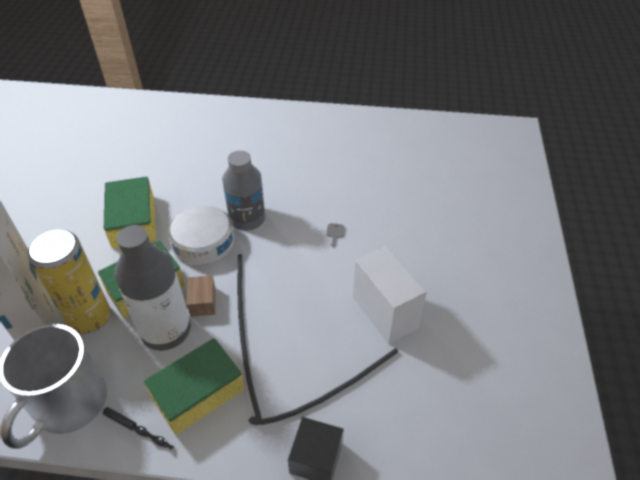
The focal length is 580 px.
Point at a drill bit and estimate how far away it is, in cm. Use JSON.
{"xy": [135, 427], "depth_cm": 60.9}
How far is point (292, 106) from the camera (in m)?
1.007
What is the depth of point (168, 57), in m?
2.342
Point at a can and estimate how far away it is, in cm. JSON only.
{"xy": [70, 280], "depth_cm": 62.1}
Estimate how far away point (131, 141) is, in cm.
94.2
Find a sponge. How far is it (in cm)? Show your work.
Position in the image: (128, 207)
Edge pixels: (104, 215), (154, 208)
Size in pixels = √((154 - 104)² + (215 - 208)²) = 50 px
Physical size ≈ 6.5 cm
Depth = focal length · physical size / size in pixels = 580 · 6.5 / 50 = 75.4 cm
